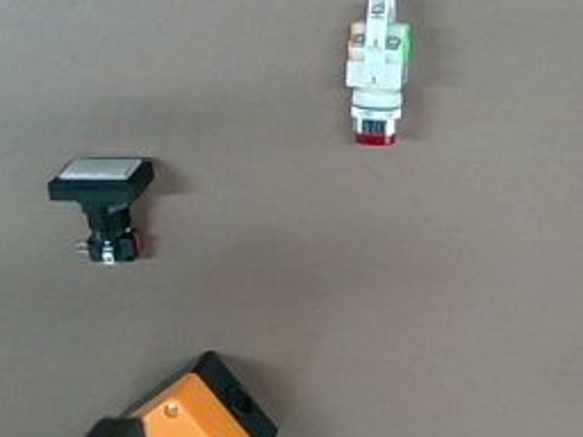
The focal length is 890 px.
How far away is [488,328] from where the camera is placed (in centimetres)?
54.2

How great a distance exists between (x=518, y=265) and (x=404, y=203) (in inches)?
3.08

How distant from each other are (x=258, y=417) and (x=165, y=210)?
0.141 m

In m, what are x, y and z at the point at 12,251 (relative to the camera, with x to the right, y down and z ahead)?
(-0.168, 0.018, 0.597)

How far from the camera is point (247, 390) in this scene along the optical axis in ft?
1.935

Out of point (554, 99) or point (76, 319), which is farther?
point (76, 319)

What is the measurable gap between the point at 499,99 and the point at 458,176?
5.3cm

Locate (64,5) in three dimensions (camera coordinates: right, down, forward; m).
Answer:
(-0.131, -0.126, 0.541)

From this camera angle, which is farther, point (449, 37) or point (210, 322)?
point (210, 322)

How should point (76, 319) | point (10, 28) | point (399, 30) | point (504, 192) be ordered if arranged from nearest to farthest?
point (399, 30) < point (504, 192) < point (10, 28) < point (76, 319)

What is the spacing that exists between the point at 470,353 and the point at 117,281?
0.223 meters

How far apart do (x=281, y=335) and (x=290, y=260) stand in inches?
1.95

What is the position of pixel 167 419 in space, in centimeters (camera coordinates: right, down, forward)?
(-6.6, 11.1, 53.7)

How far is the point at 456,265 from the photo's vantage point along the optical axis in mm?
535

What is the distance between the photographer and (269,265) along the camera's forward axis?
562 mm

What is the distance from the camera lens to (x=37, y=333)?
610 millimetres

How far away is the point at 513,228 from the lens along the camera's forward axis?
0.520 metres

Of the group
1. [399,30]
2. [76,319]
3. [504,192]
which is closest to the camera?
[399,30]

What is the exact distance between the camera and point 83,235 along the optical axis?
583mm

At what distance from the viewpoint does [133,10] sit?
1.748 feet

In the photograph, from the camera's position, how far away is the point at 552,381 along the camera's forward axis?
1.781ft

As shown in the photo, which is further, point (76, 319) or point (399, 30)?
point (76, 319)

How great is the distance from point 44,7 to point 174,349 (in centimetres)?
22.3
